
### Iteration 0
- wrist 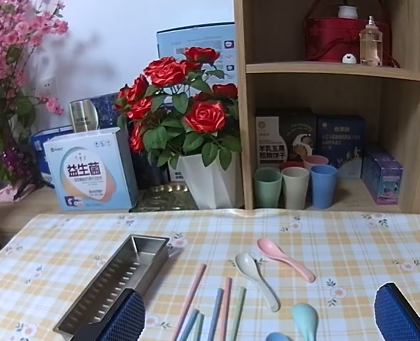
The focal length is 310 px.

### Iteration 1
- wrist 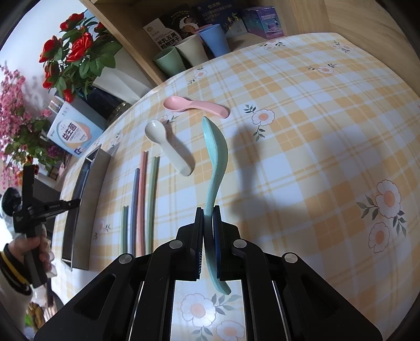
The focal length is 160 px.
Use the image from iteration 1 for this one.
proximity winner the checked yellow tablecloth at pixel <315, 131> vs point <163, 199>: checked yellow tablecloth at pixel <315, 131>
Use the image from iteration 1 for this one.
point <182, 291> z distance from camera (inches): 5

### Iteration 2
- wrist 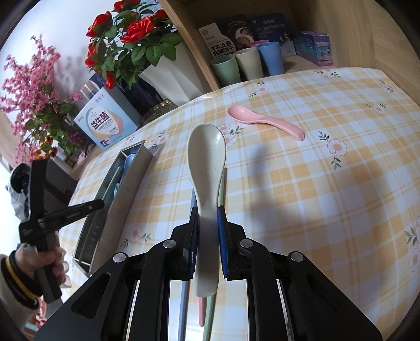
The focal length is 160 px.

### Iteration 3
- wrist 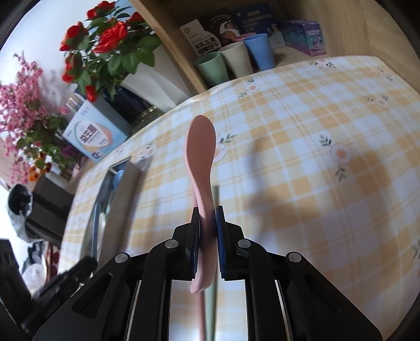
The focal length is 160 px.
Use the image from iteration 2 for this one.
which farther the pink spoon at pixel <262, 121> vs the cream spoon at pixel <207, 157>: pink spoon
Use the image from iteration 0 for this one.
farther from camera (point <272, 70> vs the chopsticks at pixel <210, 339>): point <272, 70>
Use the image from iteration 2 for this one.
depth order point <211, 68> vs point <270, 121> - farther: point <211, 68>
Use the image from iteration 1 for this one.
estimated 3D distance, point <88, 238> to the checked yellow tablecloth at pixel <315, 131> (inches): 16
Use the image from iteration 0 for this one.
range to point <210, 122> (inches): 24
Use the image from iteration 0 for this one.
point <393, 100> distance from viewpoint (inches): 30
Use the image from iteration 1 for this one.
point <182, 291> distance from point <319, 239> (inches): 5
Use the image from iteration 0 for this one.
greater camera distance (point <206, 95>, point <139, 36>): point <139, 36>
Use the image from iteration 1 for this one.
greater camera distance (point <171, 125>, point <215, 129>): point <171, 125>
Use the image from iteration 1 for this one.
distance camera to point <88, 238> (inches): 9
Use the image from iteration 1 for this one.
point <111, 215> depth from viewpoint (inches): 9
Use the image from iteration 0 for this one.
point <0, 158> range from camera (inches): 43
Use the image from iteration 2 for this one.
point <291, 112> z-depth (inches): 9
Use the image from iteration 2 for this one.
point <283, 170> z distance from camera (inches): 7
